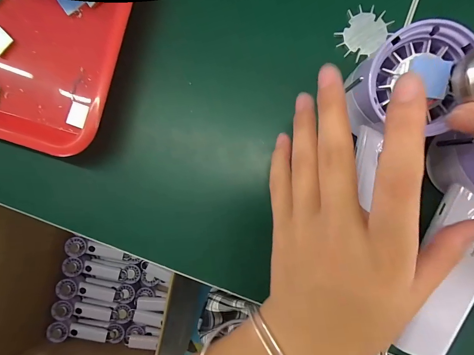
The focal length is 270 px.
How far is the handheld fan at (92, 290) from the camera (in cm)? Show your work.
Edge pixels: (54, 289), (120, 293)
Actual span ~ 19.5 cm
Span in the image = sqrt((120 - 54)**2 + (293 - 289)**2) = 66 px
Depth = focal length * actual span / span in the image = 270 * 19.5 / 66 = 79.8 cm
